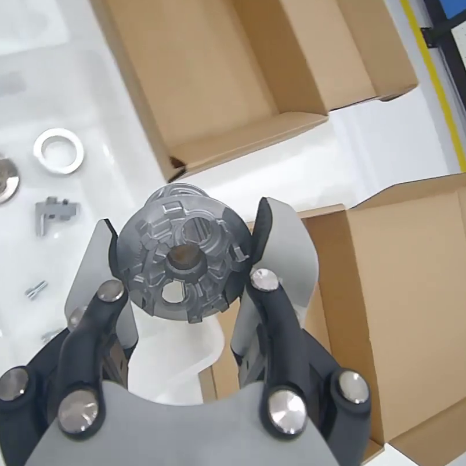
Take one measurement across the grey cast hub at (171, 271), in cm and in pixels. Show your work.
Physical size: about 5.4 cm
Edges: (140, 306), (229, 208)
Size in the image = sqrt((229 - 140)^2 + (306 - 208)^2) = 132 px
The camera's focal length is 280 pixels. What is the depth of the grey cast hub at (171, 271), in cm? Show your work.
Depth = focal length * physical size / size in the image = 280 * 5.4 / 132 = 11.5 cm
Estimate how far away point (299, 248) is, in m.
0.09
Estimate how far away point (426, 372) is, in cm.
33.9
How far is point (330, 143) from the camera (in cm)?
42.5
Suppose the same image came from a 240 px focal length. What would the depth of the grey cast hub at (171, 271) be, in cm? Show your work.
Depth = focal length * physical size / size in the image = 240 * 5.4 / 132 = 9.8 cm
